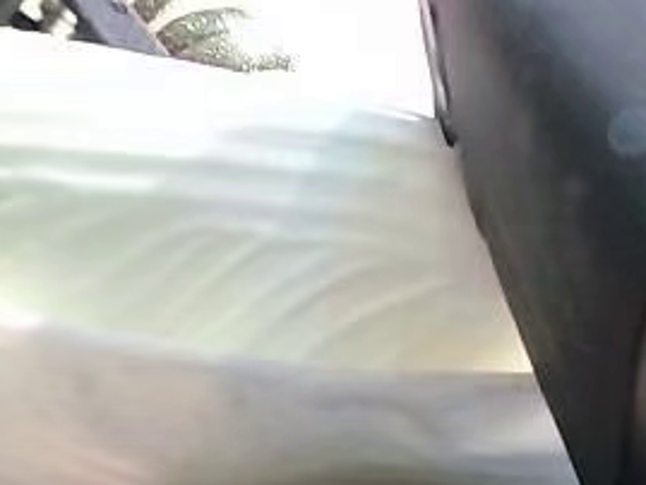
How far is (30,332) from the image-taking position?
0.098 m

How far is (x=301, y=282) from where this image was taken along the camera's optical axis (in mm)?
93

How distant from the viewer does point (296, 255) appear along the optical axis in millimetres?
94

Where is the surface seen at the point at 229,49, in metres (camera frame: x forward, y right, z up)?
(0.565, -0.063, 0.139)

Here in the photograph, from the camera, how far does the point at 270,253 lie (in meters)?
0.095

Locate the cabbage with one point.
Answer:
(68,346)

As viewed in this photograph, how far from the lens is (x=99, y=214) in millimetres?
100

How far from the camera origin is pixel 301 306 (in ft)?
0.305

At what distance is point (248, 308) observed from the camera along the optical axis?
0.094m

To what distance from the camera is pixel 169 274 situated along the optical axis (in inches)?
3.81
